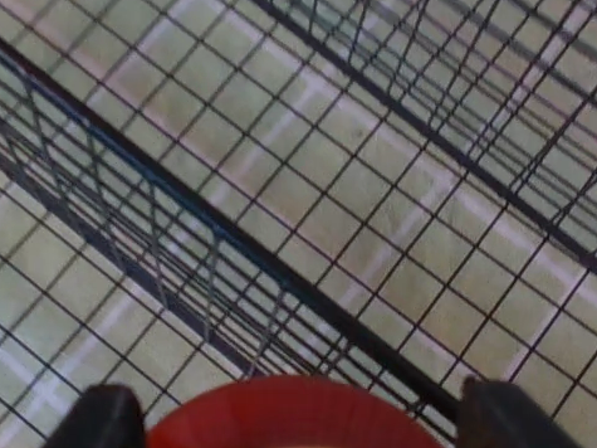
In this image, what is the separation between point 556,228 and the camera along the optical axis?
342 mm

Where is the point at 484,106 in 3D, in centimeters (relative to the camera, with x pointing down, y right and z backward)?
(-3.6, 5.7, -35.1)

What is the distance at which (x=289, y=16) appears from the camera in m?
0.35

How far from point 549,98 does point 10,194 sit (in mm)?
166

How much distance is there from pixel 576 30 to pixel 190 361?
0.512 feet

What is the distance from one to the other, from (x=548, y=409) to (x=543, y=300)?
32 millimetres

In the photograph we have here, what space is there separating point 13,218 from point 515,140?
15.4cm

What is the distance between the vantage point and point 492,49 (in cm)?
35.4

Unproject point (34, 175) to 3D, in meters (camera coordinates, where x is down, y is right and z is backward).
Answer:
(-0.014, -0.079, -0.338)

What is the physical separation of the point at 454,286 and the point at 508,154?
0.04 meters

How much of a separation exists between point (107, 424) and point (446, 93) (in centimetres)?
25.7

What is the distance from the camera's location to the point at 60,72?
0.35m

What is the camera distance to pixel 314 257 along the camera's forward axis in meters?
0.34

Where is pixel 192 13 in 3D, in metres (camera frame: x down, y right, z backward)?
(-0.066, -0.033, -0.353)

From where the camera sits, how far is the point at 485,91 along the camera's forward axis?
1.145 ft

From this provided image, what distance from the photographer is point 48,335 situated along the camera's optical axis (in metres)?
0.33

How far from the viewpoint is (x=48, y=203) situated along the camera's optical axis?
33.6cm

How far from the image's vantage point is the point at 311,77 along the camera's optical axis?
1.148 ft
